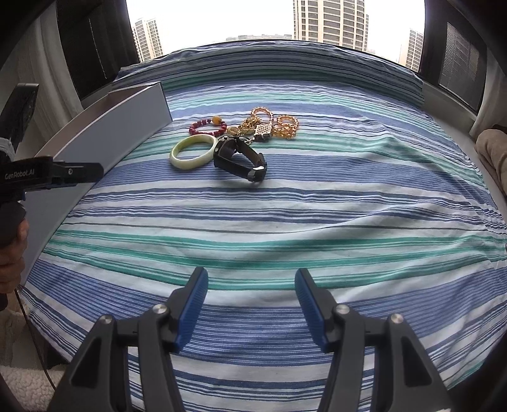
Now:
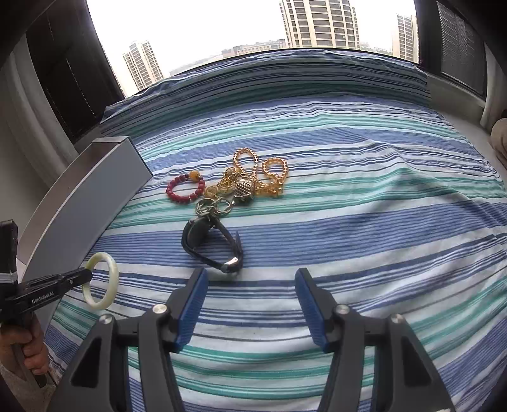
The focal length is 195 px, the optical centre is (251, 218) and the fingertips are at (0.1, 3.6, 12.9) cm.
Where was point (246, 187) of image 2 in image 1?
[265, 128]
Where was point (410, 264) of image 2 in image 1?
[397, 196]
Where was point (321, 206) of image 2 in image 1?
[326, 149]
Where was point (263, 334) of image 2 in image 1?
[285, 228]
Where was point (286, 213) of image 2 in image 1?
[298, 149]
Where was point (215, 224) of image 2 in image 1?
[241, 147]
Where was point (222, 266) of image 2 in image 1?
[249, 172]
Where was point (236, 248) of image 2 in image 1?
[261, 161]
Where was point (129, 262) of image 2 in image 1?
[148, 181]
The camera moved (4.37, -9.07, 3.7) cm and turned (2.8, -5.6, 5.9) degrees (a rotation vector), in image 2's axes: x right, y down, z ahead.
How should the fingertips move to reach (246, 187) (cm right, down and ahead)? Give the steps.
Same point in image 1: (265, 128)
Lens distortion: too large to triangulate
Depth ≈ 25.2 cm
Right of the camera = (x - centre x) × depth / focal length = (246 - 251) × 25.2 / 195 = -0.6 cm
Down from the camera = (y - centre y) × depth / focal length = (187 - 218) × 25.2 / 195 = -4.0 cm
From the fingertips = (right, down, depth) - fingertips = (-0.6, -4.0, 25.2) - (0.1, 3.6, 12.9) = (-0.7, -7.6, 12.3) cm
Between the fingers? no
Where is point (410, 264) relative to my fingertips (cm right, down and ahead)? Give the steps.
Same point in image 1: (397, 196)
Lens distortion: too large to triangulate
Depth ≈ 15.3 cm
Right of the camera ≈ 17.1 cm
Down from the camera ≈ 4.9 cm
From the fingertips = (right, down, depth) - fingertips = (17.1, 4.9, 15.3) - (0.1, 3.6, 12.9) = (17.0, 1.3, 2.4) cm
Between the fingers? no
